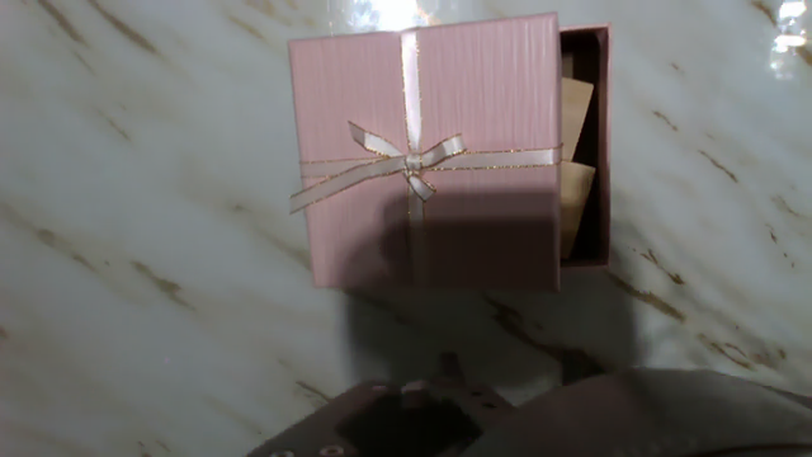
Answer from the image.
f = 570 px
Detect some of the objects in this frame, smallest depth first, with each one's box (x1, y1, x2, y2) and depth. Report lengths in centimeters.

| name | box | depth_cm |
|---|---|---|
| pink gift box | [289, 14, 561, 291] | 31.7 |
| beige paper card | [561, 162, 595, 259] | 35.1 |
| beige paper card | [562, 77, 594, 161] | 35.2 |
| beige paper card | [561, 53, 575, 79] | 39.5 |

